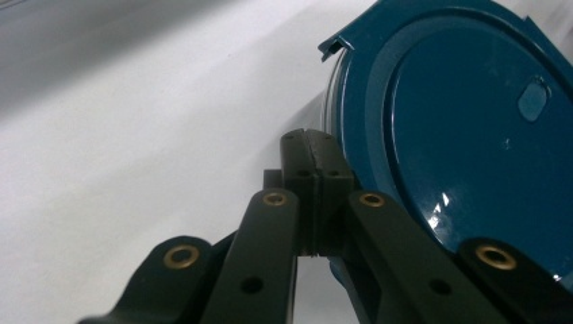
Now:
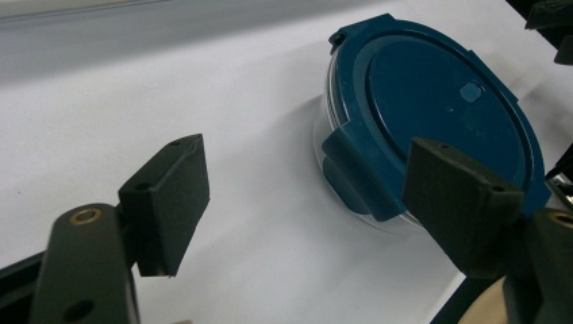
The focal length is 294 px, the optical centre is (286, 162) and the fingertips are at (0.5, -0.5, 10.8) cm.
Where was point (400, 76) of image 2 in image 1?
[434, 99]
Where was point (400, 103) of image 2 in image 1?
[437, 151]
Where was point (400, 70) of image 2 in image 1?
[434, 89]
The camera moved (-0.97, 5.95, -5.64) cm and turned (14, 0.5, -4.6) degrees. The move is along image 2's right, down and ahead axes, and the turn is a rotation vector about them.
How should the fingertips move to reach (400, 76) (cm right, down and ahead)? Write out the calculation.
Same point in image 1: (434, 99)
Lens distortion: small
Corrected for the turn = (434, 99) rotated by (-14, -0.5, 4.6) degrees = (430, 183)
Shift in y = 183 - 76 = 107 px
Pixels from centre = 183 - 162 = 21 px
Depth = (focal length * move down - pixels from centre * move ahead) / shift = (294 * 5.95 - 21 * (-5.64)) / 107 = (1749.3 - (-118.44)) / 107 = 1867.74 / 107 = 17.5 cm
Right of the camera = (x - centre x) * depth / focal length = (400 - 286) * 17.5 / 294 = 6.8 cm
Down from the camera = (y - centre y) * depth / focal length = (76 - 162) * 17.5 / 294 = -5.1 cm
Offset = (right, down, depth) - fingertips = (6.8, -5.1, 17.5) - (0.5, -0.5, 10.8) = (6.3, -4.6, 6.7) cm
If I closed now, would that point be between the fingertips? no
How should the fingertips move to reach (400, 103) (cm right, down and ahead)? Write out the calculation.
Same point in image 1: (437, 151)
Lens distortion: small
Corrected for the turn = (437, 151) rotated by (-14, -0.5, 4.6) degrees = (435, 236)
Shift in y = 236 - 103 = 133 px
Pixels from centre = 236 - 162 = 74 px
Depth = (focal length * move down - pixels from centre * move ahead) / shift = (294 * 5.95 - 74 * (-5.64)) / 133 = (1749.3 - (-417.36)) / 133 = 2166.66 / 133 = 16.3 cm
Right of the camera = (x - centre x) * depth / focal length = (400 - 286) * 16.3 / 294 = 6.3 cm
Down from the camera = (y - centre y) * depth / focal length = (103 - 162) * 16.3 / 294 = -3.3 cm
Offset = (right, down, depth) - fingertips = (6.3, -3.3, 16.3) - (0.5, -0.5, 10.8) = (5.8, -2.8, 5.5) cm
If I closed now, would that point be between the fingertips? no
